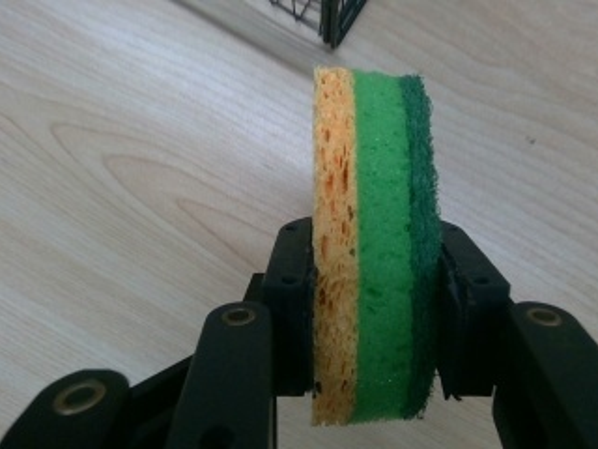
length estimate for the sponge: 7 centimeters
the sponge camera range: 8 centimeters
